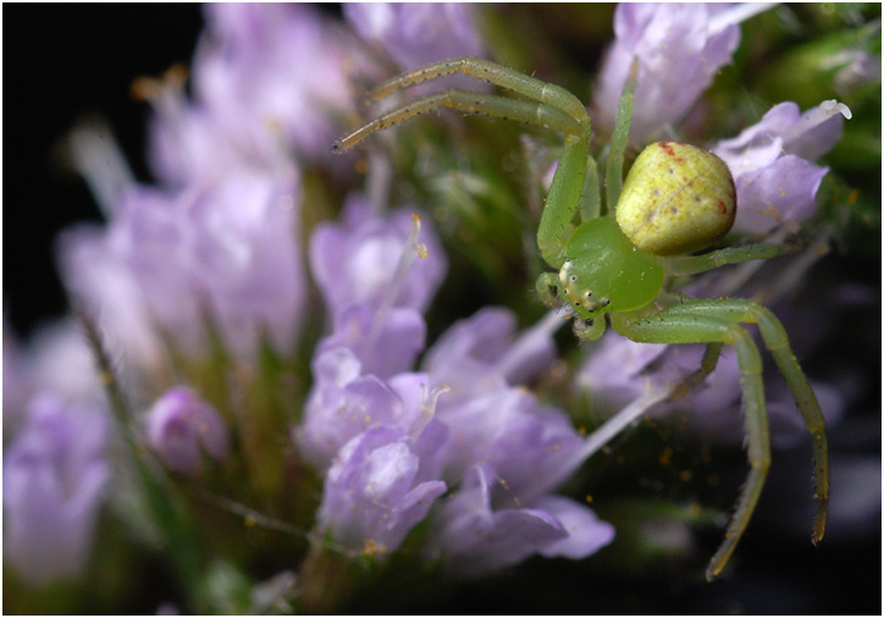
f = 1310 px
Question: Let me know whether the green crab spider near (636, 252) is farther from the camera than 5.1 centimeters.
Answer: No

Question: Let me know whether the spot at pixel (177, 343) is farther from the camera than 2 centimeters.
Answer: Yes

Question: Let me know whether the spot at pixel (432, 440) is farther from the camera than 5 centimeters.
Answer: No

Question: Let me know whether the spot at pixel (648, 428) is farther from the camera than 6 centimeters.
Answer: No

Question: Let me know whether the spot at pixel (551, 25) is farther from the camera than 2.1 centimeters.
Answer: Yes

